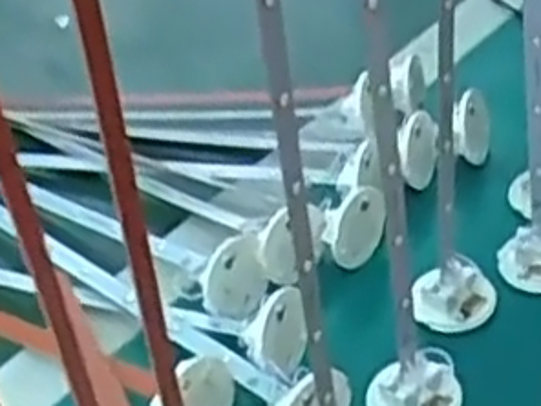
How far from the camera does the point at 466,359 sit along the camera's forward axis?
49.7 cm

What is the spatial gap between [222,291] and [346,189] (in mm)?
83

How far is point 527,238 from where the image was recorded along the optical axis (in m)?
0.517

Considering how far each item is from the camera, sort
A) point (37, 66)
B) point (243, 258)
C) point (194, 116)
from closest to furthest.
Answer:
point (243, 258) < point (194, 116) < point (37, 66)

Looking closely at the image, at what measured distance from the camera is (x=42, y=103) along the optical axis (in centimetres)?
68.7

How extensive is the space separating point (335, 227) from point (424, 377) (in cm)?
8.9

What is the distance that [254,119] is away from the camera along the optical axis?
2.025 ft

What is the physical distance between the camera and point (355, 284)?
53.6cm

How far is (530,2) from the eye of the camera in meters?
0.441

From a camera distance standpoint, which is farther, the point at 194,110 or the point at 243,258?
the point at 194,110

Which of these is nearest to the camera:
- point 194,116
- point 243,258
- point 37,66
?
point 243,258

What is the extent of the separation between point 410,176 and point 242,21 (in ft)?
1.167

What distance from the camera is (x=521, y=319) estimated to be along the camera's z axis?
511 millimetres

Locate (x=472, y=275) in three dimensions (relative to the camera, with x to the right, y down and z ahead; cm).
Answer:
(9.0, 3.3, 51.0)

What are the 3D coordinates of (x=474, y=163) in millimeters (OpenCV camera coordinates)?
(104, -20, 580)

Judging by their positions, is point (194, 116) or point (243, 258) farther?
point (194, 116)

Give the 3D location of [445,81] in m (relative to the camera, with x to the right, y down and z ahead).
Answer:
(0.068, -0.048, 0.445)

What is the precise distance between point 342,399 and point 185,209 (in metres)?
0.152

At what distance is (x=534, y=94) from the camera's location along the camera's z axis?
0.466 m

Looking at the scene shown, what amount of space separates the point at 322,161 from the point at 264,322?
132 mm

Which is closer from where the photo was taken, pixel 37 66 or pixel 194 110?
pixel 194 110

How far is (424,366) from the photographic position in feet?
1.542

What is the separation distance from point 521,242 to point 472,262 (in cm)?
2.6
